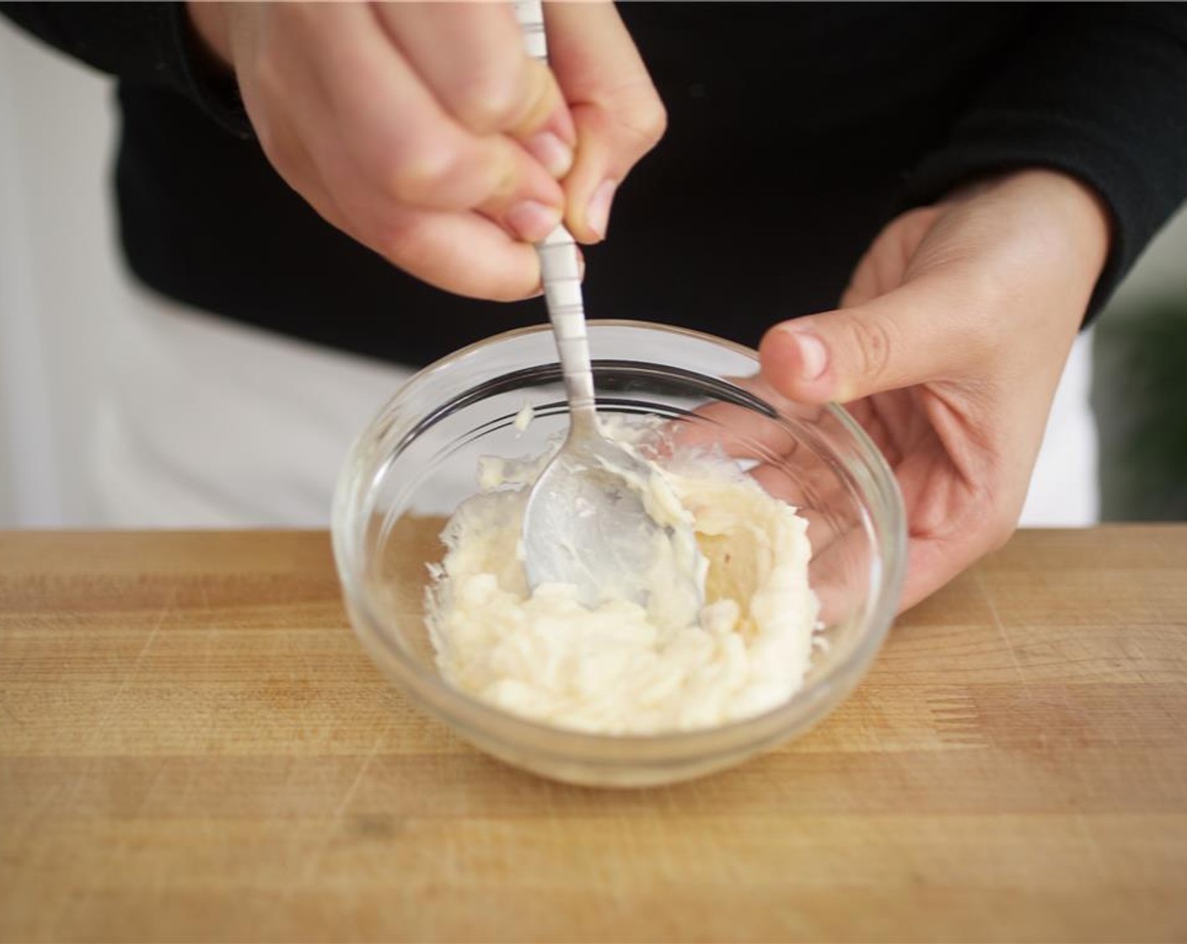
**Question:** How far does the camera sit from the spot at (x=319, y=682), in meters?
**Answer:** approximately 0.439 m

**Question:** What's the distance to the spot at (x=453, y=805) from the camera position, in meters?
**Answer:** approximately 0.405 m

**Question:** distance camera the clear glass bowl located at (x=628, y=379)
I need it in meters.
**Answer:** approximately 0.475 m

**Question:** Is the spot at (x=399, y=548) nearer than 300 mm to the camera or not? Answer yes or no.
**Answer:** no

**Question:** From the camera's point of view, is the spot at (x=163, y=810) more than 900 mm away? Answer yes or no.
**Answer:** no

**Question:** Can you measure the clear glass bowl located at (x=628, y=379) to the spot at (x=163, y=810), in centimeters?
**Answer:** approximately 16.8 cm

